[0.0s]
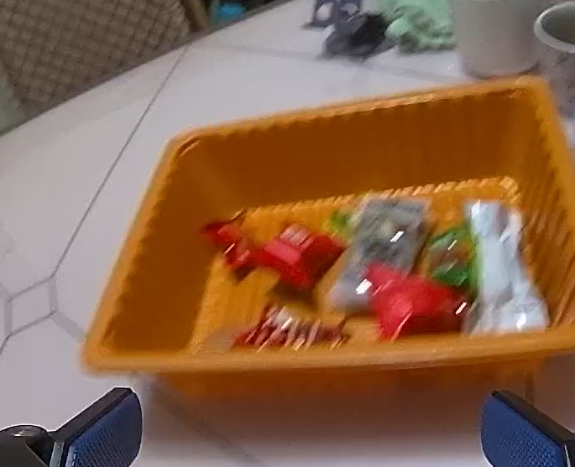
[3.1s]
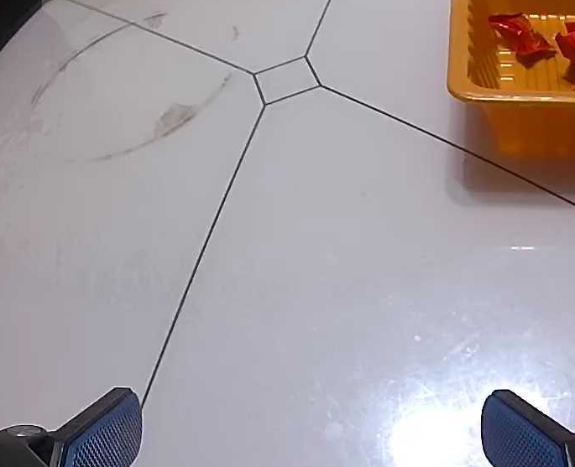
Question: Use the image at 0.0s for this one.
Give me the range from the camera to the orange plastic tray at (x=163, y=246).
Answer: Somewhere near 40.6 cm.

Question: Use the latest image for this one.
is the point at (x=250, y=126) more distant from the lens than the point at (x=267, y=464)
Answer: yes

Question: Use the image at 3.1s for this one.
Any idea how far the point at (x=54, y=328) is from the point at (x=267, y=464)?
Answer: Somewhere around 17.7 cm.

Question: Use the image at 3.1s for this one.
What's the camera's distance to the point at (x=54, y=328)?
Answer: About 39.0 cm from the camera.

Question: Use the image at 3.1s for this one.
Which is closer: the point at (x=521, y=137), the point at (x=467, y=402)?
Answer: The point at (x=467, y=402).

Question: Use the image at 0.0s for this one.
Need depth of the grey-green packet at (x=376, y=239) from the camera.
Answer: 38.2 cm, roughly.

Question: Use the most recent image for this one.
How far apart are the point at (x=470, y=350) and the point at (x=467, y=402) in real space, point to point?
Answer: Roughly 3.0 cm.

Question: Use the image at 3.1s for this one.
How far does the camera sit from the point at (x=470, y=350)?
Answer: Roughly 31.1 cm from the viewpoint.

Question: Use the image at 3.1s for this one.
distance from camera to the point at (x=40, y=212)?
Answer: Estimated at 46.6 cm.

